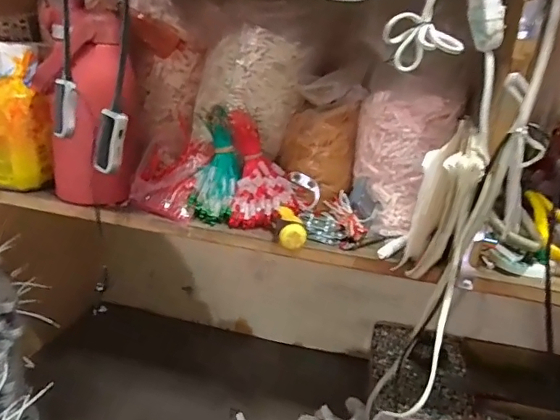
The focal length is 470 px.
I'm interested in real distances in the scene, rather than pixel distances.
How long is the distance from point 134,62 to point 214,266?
37.3cm

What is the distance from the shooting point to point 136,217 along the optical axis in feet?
1.754

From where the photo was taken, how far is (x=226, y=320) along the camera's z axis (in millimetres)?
825

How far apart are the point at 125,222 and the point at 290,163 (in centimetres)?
20.5

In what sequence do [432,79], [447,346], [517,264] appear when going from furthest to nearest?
1. [447,346]
2. [432,79]
3. [517,264]

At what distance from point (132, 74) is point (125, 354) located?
19.90 inches

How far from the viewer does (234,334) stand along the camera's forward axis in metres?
0.834

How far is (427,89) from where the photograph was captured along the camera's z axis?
1.659 feet

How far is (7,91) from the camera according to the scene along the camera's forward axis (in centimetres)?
50.9

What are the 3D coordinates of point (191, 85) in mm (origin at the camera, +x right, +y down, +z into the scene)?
(-113, -158, 593)

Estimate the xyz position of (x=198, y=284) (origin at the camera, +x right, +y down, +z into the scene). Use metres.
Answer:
(-0.143, 0.130, 0.816)

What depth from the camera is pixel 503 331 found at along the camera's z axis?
699 millimetres

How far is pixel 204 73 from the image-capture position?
0.571 metres

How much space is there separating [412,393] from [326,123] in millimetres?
390

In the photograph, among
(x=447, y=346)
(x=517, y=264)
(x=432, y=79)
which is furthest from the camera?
(x=447, y=346)

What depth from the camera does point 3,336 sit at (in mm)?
525

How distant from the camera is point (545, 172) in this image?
0.581 meters

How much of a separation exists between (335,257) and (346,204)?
0.319 feet

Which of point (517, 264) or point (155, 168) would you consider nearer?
point (517, 264)

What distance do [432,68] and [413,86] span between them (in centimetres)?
3.2

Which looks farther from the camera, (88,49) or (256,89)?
(256,89)

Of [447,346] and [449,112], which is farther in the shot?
[447,346]

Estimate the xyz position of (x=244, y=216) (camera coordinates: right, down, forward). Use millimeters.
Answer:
(-39, 7, 511)
